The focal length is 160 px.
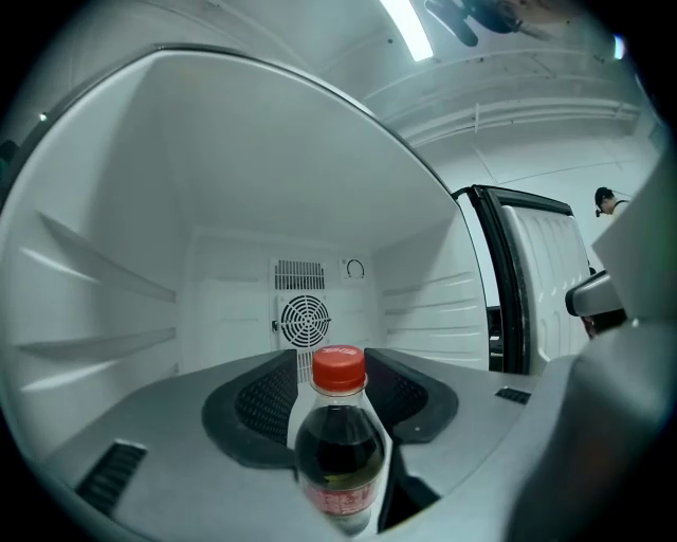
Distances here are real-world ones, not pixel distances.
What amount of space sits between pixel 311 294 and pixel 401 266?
0.597 ft

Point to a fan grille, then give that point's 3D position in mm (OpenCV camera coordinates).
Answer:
(304, 319), at (-52, 76, 241)

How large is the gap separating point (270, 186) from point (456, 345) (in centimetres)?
33.3

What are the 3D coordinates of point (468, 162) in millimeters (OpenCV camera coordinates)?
(1718, -1422, 1498)

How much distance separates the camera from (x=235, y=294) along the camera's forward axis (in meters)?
0.198

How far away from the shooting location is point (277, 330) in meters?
0.219

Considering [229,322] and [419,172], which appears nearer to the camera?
[419,172]

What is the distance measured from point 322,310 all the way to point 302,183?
7.68 inches

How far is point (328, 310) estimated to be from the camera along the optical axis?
27.6cm

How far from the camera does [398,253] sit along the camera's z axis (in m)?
0.310

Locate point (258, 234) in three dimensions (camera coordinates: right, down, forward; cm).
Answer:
(-12.1, -5.6, 22.9)

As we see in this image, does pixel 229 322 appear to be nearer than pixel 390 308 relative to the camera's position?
Yes

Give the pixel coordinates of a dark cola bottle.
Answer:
(339, 450)

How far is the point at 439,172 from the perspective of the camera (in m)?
1.732

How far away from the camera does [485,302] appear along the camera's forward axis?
7.15 inches

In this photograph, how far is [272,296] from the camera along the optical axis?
229mm

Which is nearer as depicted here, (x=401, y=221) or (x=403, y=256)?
(x=401, y=221)

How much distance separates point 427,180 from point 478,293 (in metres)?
0.177

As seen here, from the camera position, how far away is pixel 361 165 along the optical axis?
132 mm
